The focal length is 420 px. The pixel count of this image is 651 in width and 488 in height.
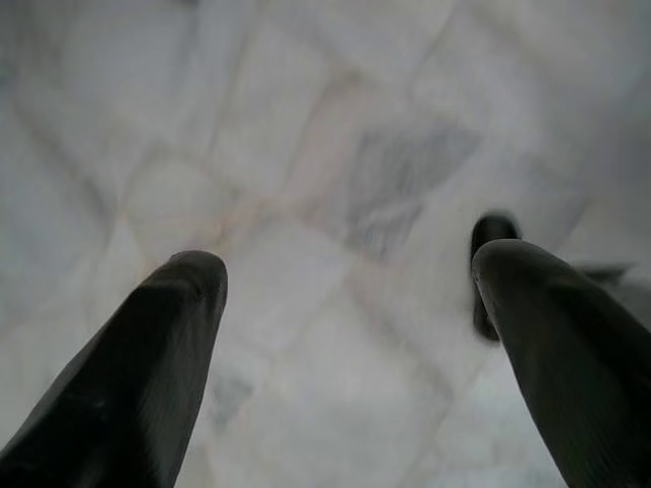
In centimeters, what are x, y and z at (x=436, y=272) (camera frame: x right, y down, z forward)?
(16.7, 4.2, 63.5)

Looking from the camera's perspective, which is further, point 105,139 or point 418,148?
point 105,139

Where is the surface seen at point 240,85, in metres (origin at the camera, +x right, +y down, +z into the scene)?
(-0.157, -0.284, 0.724)

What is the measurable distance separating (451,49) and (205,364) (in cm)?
66.0

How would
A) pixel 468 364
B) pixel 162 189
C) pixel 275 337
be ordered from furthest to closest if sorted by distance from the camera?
pixel 162 189 → pixel 275 337 → pixel 468 364

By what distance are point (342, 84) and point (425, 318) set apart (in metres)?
0.39

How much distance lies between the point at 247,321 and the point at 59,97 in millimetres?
653

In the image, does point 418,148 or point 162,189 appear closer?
point 418,148

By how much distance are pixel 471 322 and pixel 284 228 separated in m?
0.33

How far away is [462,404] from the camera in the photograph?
2.075 ft

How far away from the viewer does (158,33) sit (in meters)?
0.84

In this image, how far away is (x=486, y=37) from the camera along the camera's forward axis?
0.61 metres

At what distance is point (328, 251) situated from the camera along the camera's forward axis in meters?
0.67

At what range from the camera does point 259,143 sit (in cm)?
69.7

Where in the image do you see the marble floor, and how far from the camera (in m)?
(305, 153), 0.673 m

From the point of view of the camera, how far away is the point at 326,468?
2.257ft

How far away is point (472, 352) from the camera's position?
0.63 meters

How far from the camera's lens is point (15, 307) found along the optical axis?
0.89 m
